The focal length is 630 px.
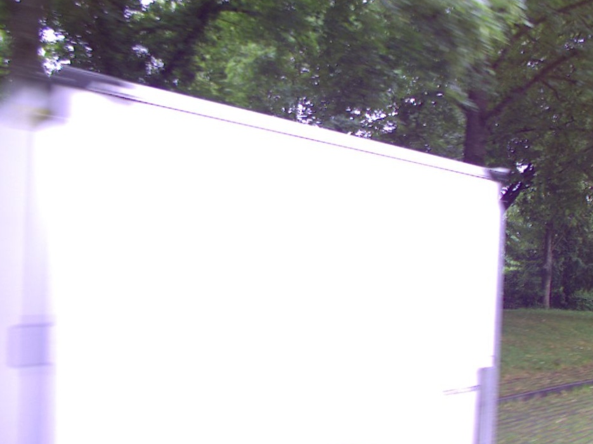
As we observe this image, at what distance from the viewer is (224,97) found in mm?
2301

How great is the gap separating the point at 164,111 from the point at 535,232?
32722mm

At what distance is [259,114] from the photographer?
2475 mm

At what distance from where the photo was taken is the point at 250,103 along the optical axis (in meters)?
2.40

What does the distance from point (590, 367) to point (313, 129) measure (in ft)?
27.1

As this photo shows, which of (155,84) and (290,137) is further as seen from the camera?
(290,137)

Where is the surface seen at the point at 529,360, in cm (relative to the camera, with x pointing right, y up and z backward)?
(335, -192, -904)

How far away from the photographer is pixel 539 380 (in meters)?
8.02

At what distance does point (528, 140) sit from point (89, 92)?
605 inches

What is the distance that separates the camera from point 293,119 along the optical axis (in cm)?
259

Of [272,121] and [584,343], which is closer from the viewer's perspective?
[272,121]

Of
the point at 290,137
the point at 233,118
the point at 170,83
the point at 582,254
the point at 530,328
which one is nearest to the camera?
the point at 170,83

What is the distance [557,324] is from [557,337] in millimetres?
1750

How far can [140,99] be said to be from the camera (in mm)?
2162

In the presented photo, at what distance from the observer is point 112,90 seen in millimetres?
2091

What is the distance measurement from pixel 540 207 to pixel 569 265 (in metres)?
6.85

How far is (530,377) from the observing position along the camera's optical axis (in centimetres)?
813

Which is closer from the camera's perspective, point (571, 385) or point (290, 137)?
point (290, 137)

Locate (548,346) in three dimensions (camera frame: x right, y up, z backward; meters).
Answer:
(4.08, -1.94, -10.18)

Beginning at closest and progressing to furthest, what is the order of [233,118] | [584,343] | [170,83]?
[170,83]
[233,118]
[584,343]

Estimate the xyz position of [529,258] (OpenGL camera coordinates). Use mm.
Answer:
(13230, -2052, -36216)

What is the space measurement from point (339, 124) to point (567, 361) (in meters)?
8.25

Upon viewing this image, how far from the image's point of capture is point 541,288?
35.0 metres
